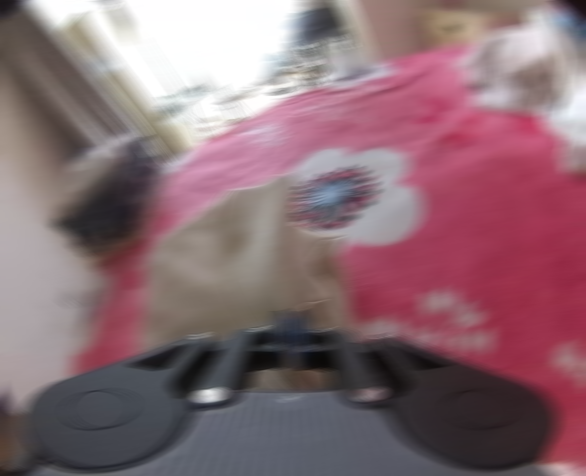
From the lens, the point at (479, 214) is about 0.230 m away.
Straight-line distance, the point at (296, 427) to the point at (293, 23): 2.138 m.
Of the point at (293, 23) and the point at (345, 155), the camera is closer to the point at (345, 155).
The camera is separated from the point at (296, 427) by 0.046 m.
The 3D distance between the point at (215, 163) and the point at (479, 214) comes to 0.524 m.
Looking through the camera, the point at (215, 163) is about 0.571 m away.
